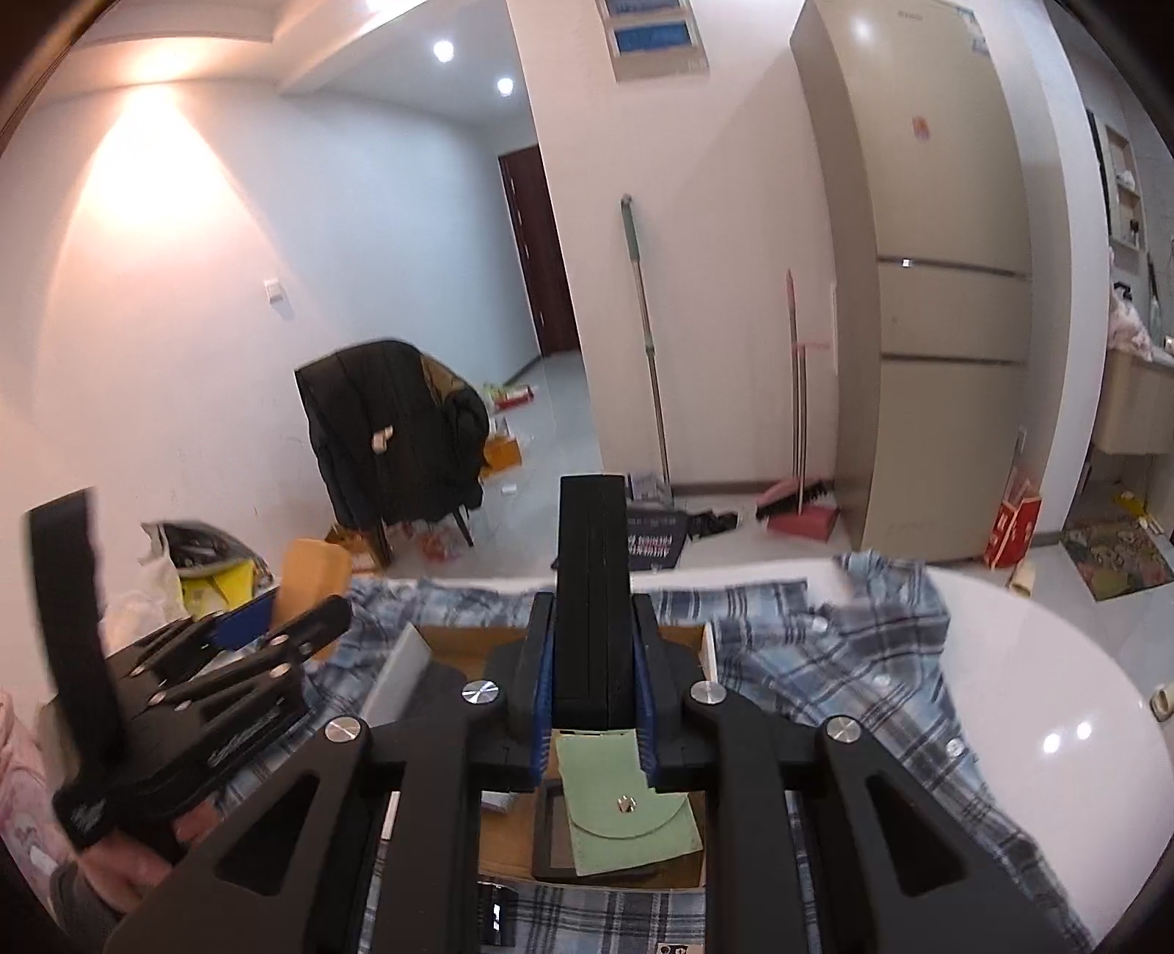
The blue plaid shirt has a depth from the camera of 27.6 cm.
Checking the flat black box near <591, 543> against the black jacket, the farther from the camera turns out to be the black jacket.
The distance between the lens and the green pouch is 20.8 cm.
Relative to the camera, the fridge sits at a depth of 78.1 cm.
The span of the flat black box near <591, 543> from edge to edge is 1.8 cm.
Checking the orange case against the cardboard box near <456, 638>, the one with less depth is the orange case.
